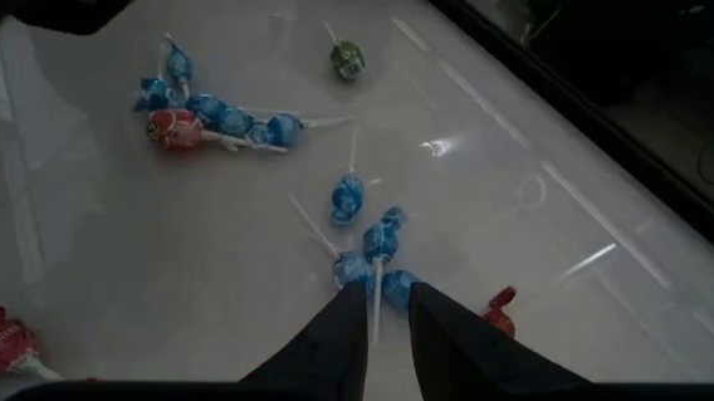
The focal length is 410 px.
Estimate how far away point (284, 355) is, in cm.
6.6
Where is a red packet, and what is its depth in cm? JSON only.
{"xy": [3, 341], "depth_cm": 16.7}
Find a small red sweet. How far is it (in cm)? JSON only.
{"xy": [505, 296], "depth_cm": 22.6}
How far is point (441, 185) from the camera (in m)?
0.293
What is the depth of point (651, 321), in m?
0.254
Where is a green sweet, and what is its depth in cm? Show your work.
Location: (346, 57)
Edge pixels: (334, 47), (360, 72)
Size in the image = √((360 - 334)² + (72 - 47)²) = 36 px
Actual size ≈ 3.0 cm
Distance from the camera = focal length · actual size / size in the image = 410 · 3.0 / 36 = 34.2 cm
